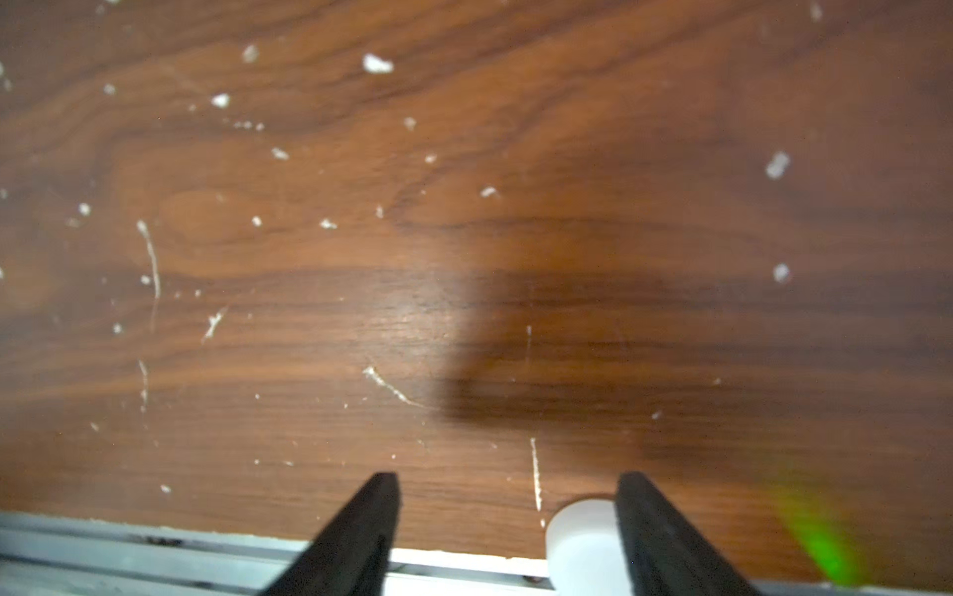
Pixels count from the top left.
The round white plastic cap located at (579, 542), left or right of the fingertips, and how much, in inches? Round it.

1 right

